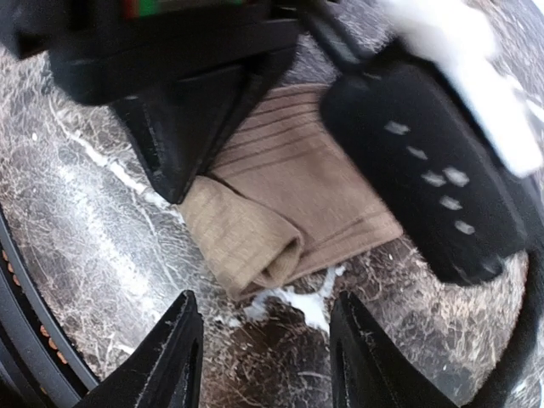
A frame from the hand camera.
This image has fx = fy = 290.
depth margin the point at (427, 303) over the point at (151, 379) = 9.8 centimetres.
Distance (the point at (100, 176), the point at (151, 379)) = 12.2 centimetres.
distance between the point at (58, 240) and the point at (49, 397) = 9.3 centimetres.
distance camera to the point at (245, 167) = 13.3 centimetres.
